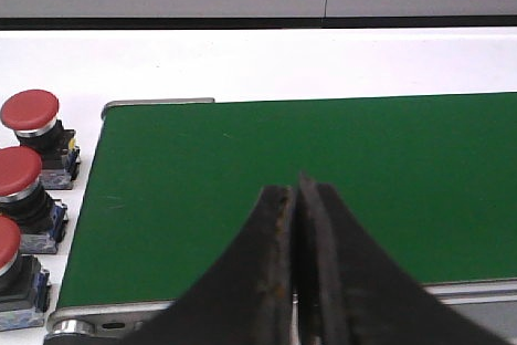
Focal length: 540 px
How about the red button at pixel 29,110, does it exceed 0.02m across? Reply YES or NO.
YES

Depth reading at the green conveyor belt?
0.34m

